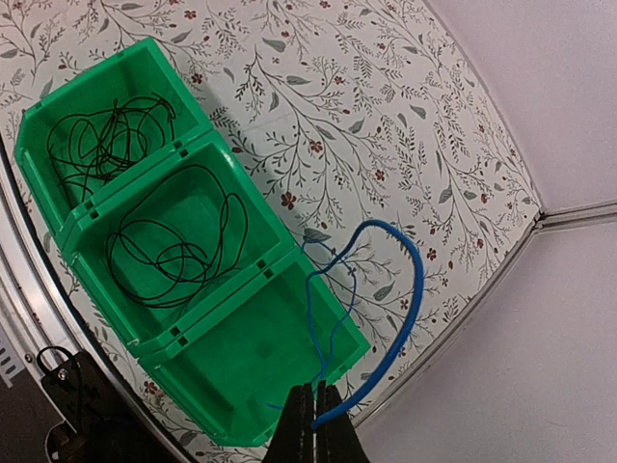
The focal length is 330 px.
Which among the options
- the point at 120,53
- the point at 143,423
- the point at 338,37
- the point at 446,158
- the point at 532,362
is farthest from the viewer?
the point at 446,158

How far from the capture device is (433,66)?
47.4cm

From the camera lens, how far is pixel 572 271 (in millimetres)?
401

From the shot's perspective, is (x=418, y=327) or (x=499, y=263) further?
(x=499, y=263)

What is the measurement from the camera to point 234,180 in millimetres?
268

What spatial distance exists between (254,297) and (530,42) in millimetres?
589

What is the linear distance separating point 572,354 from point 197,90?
53.8cm

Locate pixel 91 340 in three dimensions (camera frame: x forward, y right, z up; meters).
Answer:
(0.270, -0.223, -0.113)

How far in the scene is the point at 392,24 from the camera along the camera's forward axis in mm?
457

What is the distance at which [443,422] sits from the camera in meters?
0.329

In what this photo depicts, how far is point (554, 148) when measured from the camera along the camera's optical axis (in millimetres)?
484

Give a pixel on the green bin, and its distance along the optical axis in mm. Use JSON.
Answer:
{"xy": [217, 290], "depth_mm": 250}

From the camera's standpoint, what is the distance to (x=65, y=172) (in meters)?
0.274

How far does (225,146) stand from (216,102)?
0.380ft

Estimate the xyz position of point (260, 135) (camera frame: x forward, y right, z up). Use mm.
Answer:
(358, -55, 105)

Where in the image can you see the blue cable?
(416,290)

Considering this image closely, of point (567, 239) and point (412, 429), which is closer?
point (412, 429)

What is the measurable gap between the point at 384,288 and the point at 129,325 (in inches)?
11.22

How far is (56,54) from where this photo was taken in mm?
278
